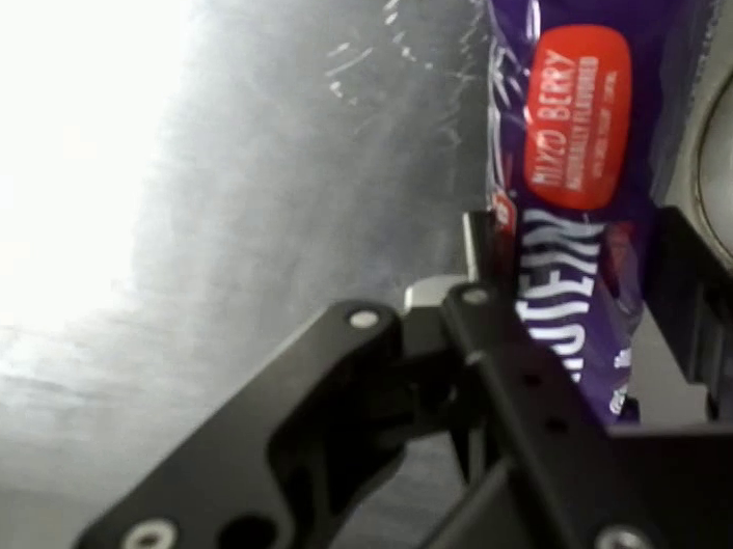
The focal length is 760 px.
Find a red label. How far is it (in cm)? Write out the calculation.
Position in the image: (578, 104)
Endpoints: (527, 111), (628, 121)
Size in pixels = √((628 - 527)² + (121 - 111)²) = 101 px
Physical size ≈ 1.8 cm
Distance = focal length · physical size / size in pixels = 760 · 1.8 / 101 = 13.5 cm
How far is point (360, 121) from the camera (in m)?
0.192
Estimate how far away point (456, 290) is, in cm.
13.1
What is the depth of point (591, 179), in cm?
14.4
